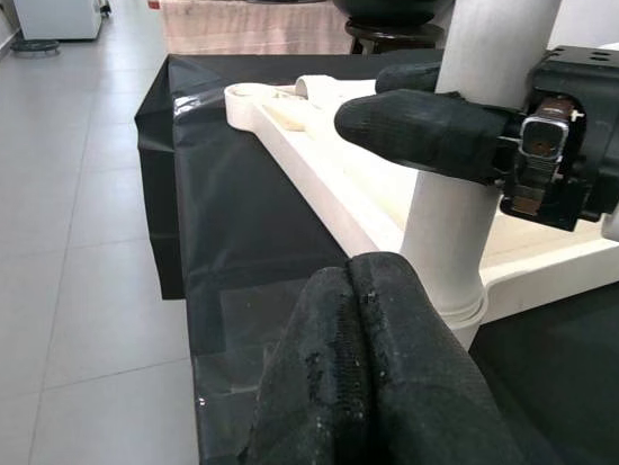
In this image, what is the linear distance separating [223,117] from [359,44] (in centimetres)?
76.2

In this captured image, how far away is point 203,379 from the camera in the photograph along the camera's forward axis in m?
0.220

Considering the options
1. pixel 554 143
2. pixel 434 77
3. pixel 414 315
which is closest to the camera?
pixel 414 315

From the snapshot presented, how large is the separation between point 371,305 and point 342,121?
11.1 centimetres

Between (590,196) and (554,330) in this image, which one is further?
(554,330)

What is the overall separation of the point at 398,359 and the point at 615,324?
261mm

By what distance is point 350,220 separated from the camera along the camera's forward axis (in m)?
0.277

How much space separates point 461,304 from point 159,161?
2.132 feet

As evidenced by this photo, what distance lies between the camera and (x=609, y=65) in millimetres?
134

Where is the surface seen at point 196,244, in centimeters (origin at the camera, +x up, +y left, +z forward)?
(-0.8, 7.4, 30.6)

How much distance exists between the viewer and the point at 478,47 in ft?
0.476

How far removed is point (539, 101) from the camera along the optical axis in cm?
14.4

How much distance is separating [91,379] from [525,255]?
3.211 ft

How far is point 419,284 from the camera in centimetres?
8.2

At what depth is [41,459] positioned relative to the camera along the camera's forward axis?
849 millimetres

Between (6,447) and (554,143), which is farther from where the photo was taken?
(6,447)

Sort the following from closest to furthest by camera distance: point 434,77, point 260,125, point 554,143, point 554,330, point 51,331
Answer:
point 554,143 → point 434,77 → point 554,330 → point 260,125 → point 51,331

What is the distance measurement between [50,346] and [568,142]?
1.167 m

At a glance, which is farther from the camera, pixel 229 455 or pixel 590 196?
pixel 229 455

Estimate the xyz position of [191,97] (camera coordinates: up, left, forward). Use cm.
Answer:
(15.4, 13.3, 52.2)

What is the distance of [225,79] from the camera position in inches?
23.11

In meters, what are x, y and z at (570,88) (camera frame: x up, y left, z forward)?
(0.044, -0.080, 0.136)

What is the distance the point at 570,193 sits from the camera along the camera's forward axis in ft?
0.458
